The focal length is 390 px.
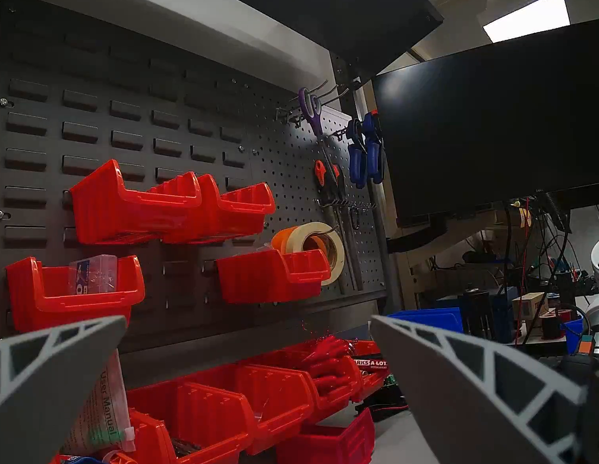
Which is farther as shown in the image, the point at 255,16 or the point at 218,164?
the point at 255,16

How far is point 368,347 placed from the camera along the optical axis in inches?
26.00

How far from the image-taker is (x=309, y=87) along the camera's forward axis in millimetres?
1176

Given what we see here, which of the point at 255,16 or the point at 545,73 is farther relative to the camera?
the point at 255,16

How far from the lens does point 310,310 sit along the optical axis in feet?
2.674

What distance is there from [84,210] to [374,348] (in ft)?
1.634

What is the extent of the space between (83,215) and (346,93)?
0.844 meters

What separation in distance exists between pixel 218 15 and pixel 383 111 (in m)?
0.486

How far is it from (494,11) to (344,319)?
1074 millimetres

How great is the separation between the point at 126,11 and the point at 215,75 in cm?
24.3

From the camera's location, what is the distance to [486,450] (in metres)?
0.071

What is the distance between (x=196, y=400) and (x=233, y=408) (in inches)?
2.63

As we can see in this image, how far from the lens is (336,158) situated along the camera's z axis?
99.2 cm

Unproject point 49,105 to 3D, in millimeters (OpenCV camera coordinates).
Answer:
(-340, -174, 465)

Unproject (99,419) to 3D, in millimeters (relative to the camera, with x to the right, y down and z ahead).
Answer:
(-191, 186, 342)

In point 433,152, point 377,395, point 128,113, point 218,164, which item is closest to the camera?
point 128,113

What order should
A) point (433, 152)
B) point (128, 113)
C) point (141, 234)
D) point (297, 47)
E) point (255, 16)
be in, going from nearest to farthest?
1. point (141, 234)
2. point (128, 113)
3. point (433, 152)
4. point (255, 16)
5. point (297, 47)

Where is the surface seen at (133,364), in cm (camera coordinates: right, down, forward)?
(-24.0, 19.9, 53.6)

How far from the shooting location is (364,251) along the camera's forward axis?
1004 millimetres

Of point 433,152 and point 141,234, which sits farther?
point 433,152

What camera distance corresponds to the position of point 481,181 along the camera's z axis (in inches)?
33.01

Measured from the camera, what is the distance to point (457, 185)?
85.2 centimetres

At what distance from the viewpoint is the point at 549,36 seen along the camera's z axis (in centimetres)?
81.7
